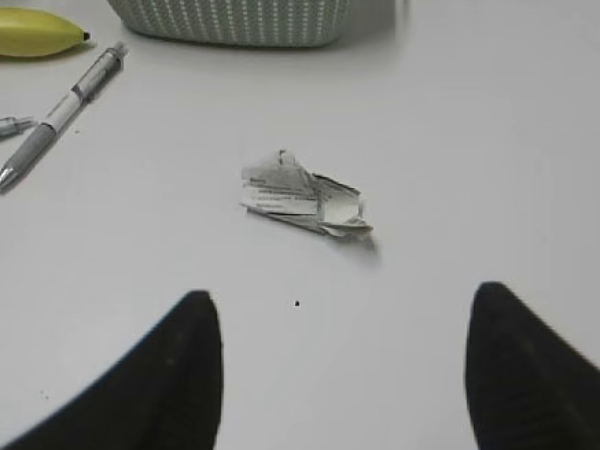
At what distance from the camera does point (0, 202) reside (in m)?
0.42

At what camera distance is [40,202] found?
1.393ft

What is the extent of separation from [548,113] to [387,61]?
0.12 m

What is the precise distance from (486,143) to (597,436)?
0.39 meters

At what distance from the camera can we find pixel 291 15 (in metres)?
0.47

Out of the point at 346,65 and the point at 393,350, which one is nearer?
the point at 393,350

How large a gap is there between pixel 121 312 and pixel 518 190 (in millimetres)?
250

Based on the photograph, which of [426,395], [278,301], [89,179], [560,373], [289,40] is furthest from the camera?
[289,40]

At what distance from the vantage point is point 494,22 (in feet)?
1.71

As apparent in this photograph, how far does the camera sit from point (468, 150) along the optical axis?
0.44 metres

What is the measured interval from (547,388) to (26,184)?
40.4 centimetres

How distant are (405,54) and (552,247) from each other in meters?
0.19

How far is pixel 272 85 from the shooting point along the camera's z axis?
48.2cm

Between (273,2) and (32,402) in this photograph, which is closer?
(32,402)

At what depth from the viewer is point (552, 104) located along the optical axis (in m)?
0.47

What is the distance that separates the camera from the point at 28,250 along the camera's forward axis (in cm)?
40.4

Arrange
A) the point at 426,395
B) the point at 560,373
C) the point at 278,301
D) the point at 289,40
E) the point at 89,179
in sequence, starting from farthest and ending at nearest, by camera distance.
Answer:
1. the point at 289,40
2. the point at 89,179
3. the point at 278,301
4. the point at 426,395
5. the point at 560,373

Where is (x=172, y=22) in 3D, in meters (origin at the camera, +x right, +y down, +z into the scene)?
(-0.091, -0.146, 0.489)

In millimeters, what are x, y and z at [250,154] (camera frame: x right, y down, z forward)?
(-32, -46, 444)

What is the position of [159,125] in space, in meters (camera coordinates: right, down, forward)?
(-0.094, -0.067, 0.461)

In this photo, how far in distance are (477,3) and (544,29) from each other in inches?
2.32

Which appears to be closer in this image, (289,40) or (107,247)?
(107,247)

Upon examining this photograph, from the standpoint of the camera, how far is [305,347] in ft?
1.19
